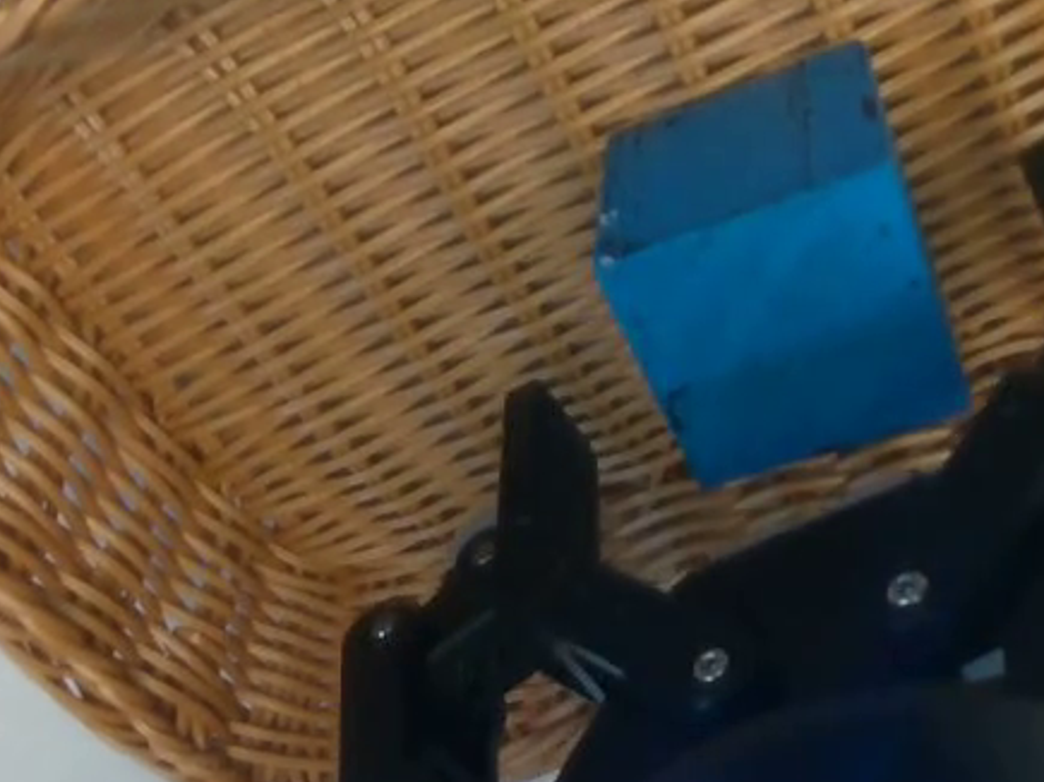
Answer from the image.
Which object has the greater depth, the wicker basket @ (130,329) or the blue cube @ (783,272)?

It would be the wicker basket.

